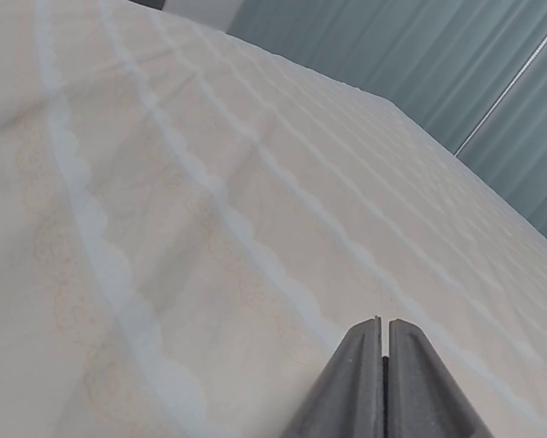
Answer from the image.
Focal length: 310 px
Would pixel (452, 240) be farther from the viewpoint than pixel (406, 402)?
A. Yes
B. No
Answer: A. Yes
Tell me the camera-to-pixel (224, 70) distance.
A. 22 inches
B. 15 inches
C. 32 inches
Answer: B. 15 inches
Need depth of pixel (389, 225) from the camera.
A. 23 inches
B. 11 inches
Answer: B. 11 inches
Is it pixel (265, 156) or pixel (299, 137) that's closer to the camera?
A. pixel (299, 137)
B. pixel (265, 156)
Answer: B. pixel (265, 156)
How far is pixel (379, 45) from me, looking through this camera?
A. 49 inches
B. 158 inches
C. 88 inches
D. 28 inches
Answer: A. 49 inches
